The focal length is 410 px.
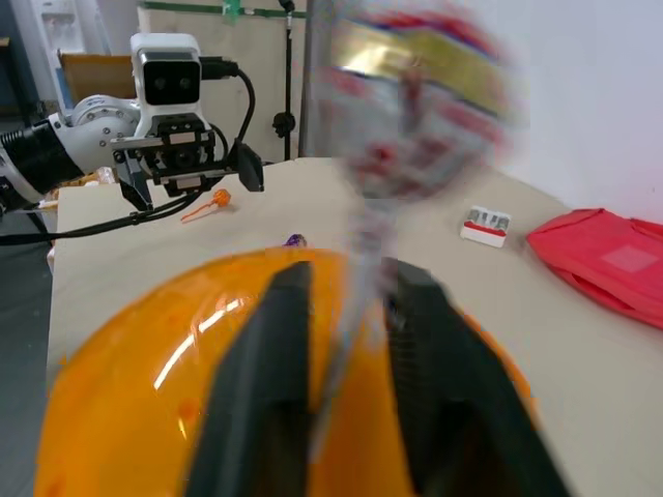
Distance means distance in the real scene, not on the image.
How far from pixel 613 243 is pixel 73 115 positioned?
66.1 cm

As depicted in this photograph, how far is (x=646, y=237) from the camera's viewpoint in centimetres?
57.3

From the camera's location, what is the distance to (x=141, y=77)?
28.6cm

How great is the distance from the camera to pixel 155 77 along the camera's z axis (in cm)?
29.0

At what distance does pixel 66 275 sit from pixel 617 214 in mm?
811

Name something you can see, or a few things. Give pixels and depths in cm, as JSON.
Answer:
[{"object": "orange-sticked lollipop", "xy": [211, 203], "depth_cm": 64.2}]

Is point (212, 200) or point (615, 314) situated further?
point (212, 200)

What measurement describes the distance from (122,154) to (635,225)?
2.254 feet

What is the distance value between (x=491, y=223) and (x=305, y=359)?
1.904 ft

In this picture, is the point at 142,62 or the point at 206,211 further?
the point at 206,211

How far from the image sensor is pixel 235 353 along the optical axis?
0.067m

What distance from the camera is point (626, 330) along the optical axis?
1.448 ft

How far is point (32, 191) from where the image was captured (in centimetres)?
33.7

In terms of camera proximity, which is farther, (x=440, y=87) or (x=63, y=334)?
(x=63, y=334)

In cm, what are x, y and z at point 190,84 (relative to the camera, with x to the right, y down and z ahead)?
(-10.0, -12.3, 30.7)

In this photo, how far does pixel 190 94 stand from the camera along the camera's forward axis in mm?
313

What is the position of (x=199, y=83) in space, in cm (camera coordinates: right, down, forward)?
(-9.4, -12.6, 31.2)

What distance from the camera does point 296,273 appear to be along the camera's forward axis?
3.31 inches
